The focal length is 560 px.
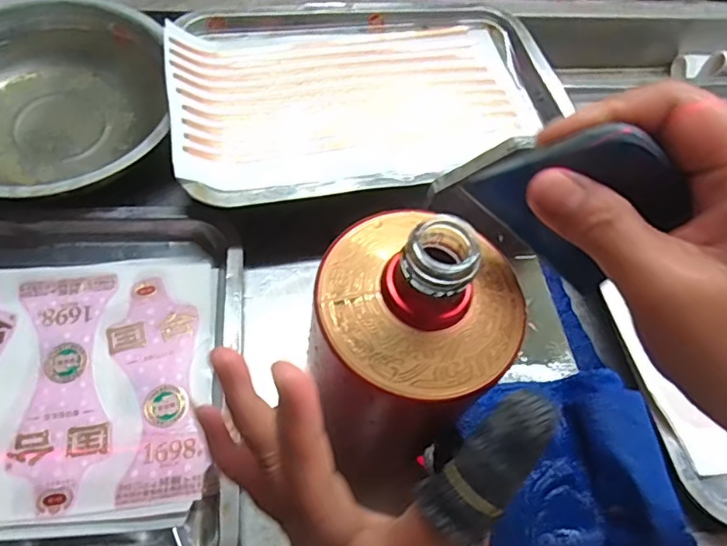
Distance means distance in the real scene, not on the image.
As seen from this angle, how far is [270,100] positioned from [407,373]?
0.292 metres

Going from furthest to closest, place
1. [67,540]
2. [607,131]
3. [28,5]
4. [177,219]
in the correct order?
[28,5] → [177,219] → [67,540] → [607,131]

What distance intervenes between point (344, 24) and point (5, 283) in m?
0.336

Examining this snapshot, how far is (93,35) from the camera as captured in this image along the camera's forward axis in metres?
0.464

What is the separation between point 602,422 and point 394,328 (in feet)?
0.653

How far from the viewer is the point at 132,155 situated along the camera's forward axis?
37.9 centimetres

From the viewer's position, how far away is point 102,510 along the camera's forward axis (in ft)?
1.035

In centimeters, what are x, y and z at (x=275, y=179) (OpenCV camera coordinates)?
(-6.1, -6.5, 38.4)

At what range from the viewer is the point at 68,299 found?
0.372m

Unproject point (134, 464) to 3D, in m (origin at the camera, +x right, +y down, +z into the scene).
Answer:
(-0.136, 0.114, 0.329)

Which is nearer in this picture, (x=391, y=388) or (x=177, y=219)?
(x=391, y=388)

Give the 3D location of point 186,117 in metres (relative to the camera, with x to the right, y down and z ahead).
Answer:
(-0.125, -0.109, 0.387)

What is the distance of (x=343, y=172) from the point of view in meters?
0.399

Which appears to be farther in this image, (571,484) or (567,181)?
(571,484)

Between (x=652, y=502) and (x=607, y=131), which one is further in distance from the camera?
(x=652, y=502)

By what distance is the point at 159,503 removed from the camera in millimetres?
317

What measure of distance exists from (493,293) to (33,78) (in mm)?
429

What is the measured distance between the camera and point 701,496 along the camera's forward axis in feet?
1.149

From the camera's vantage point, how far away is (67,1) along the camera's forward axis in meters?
0.446

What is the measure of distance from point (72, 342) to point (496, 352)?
0.284m

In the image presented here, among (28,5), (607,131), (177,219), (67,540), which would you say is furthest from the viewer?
(28,5)

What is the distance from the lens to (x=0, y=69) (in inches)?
17.14

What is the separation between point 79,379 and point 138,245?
0.101 m
